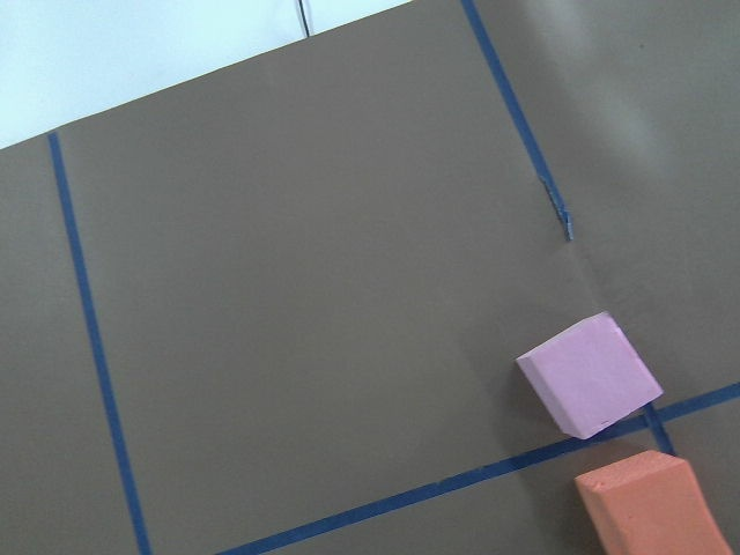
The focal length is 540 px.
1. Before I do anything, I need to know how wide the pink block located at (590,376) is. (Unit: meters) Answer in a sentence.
A grasp on the pink block located at (590,376) requires a jaw opening of about 0.071 meters.
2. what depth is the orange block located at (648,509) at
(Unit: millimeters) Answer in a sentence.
From the lens, the orange block located at (648,509) is about 336 millimeters away.
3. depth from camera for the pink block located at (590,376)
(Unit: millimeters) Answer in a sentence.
In this image, the depth of the pink block located at (590,376) is roughly 355 millimeters.
